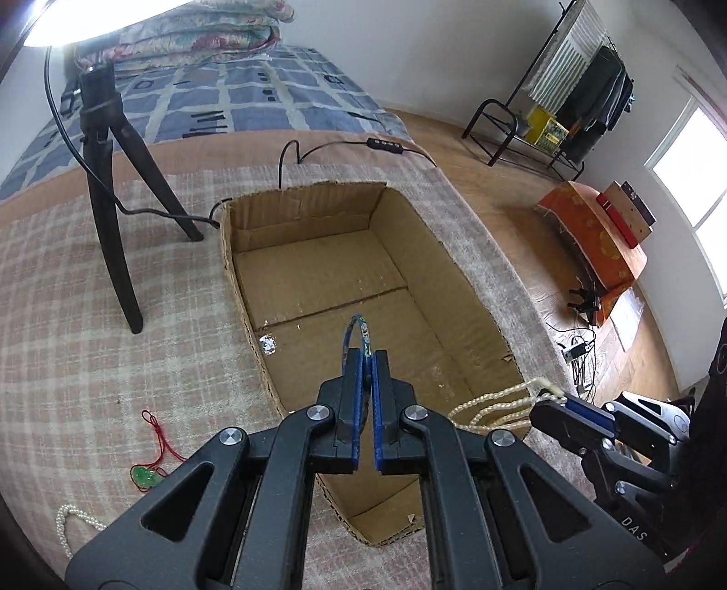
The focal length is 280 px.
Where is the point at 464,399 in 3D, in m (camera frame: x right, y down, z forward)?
(0.090, 0.101, 0.227)

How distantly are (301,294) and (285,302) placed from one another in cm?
1.7

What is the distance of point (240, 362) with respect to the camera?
0.194m

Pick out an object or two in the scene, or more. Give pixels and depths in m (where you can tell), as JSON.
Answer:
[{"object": "open cardboard box", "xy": [455, 268], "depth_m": 0.235}, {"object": "plaid blanket", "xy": [91, 341]}, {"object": "thin dark bangle", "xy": [358, 328]}, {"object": "ring light tripod", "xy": [109, 182]}, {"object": "pearl necklace", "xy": [495, 400]}]

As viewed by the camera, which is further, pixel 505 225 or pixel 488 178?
pixel 488 178

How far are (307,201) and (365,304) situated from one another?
10.7cm

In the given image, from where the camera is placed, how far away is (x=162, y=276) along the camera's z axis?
0.678 feet

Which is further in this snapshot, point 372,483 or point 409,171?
point 409,171

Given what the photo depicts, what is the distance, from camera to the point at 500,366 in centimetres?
21.0

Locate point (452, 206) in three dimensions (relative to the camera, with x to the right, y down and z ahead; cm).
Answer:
(13.5, -12.4, 40.5)

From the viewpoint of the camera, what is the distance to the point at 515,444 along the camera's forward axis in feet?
0.198

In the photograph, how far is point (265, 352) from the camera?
0.654 ft

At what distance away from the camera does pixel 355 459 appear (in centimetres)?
6.7

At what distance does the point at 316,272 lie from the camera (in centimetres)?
25.3

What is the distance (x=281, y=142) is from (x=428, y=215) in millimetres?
243

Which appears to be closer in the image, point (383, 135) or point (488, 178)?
point (383, 135)

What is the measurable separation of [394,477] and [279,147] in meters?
0.419

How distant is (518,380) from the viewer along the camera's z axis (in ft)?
0.638
